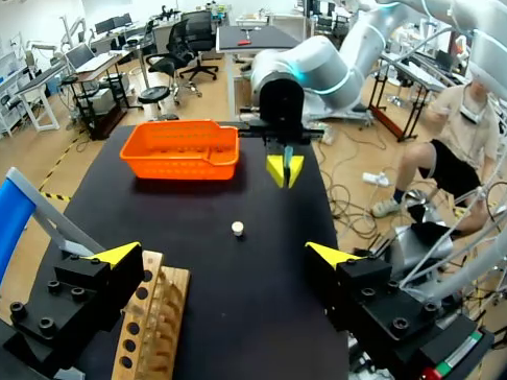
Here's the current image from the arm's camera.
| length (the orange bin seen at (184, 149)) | 0.320m |
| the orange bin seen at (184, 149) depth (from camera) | 0.644m |
